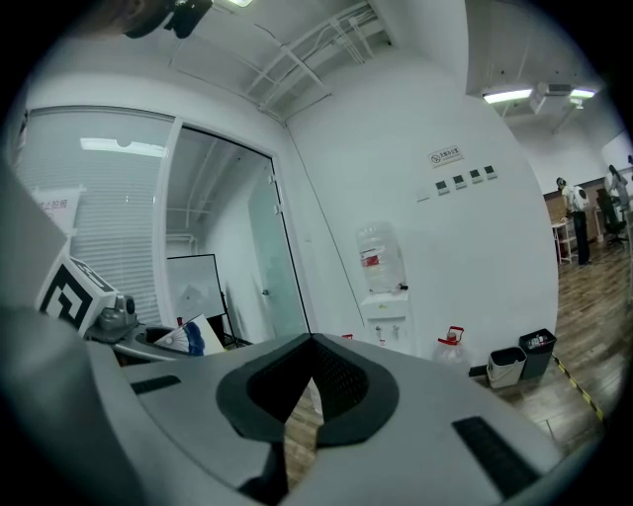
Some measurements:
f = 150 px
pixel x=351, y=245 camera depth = 121.3 cm.
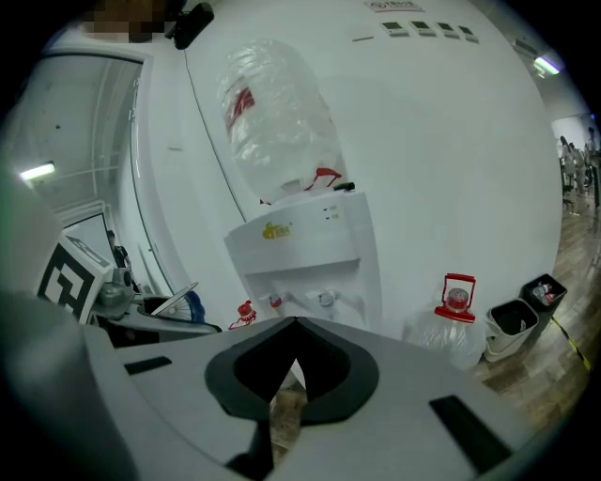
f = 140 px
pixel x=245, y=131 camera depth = 24.4 cm.
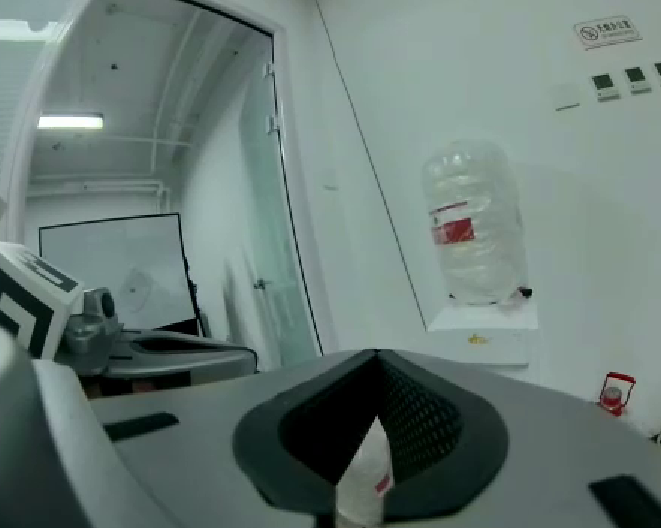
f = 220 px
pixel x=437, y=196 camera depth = 55.9 cm.
